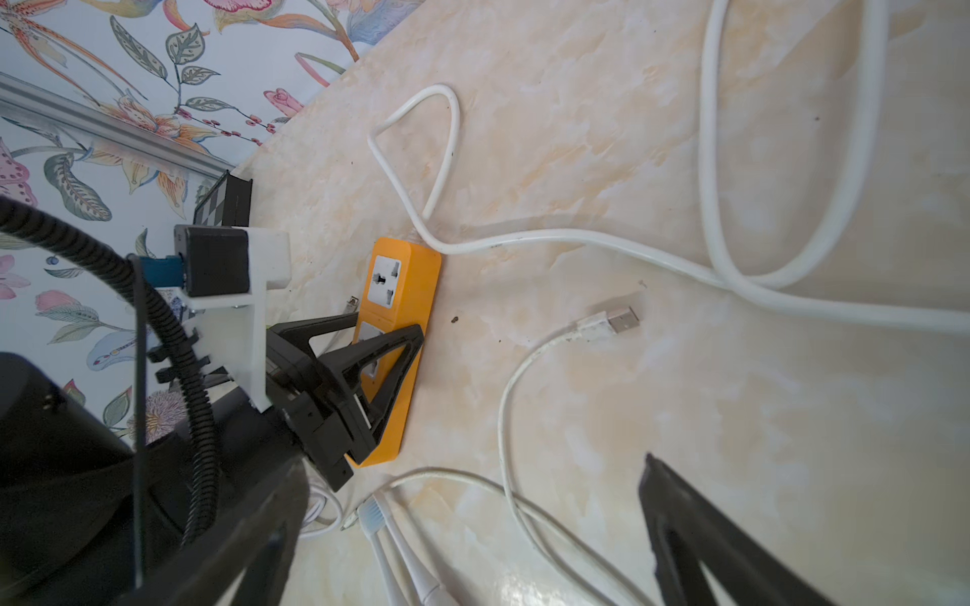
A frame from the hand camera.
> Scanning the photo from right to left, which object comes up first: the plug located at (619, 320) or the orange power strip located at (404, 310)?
The plug
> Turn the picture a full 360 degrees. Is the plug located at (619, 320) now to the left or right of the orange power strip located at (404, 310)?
Right
